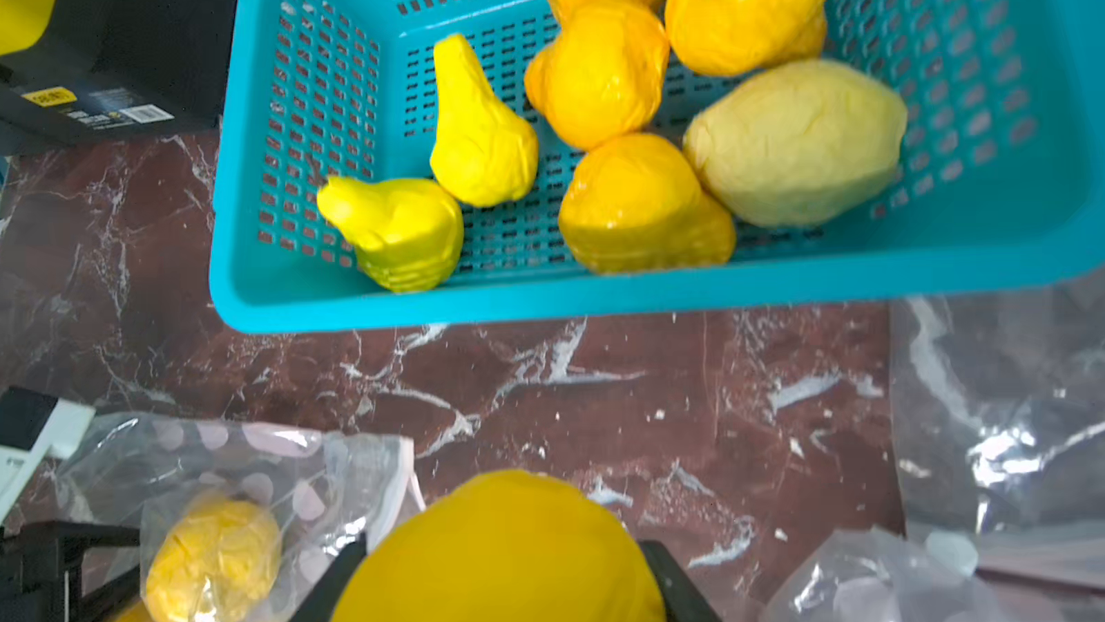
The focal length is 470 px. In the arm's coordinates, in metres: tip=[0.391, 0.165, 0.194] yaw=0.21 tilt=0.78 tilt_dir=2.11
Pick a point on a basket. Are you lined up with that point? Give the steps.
Basket: pixel (567, 311)
Spot straight below the gripper: (503, 565)
Error right in the image ≈ 0.003 m
Error up in the image ≈ 0.067 m
Image right, in the arm's axes = (cos(yaw), sin(yaw)) = (cos(0.21), sin(0.21)) = (0.978, 0.208)
Image up, in the arm's axes = (-sin(yaw), cos(yaw)) = (-0.208, 0.978)
Move = error right · image right + error up · image up = 0.003 · (0.978, 0.208) + 0.067 · (-0.208, 0.978) = (-0.011, 0.066) m
Target = tip + move = (0.391, 0.165) + (-0.011, 0.066) = (0.380, 0.231) m
Distance to move = √((-0.011)² + 0.066²) = 0.067 m
Lined up (within 0.02 m)? 0.067 ≥ 0.02, so no
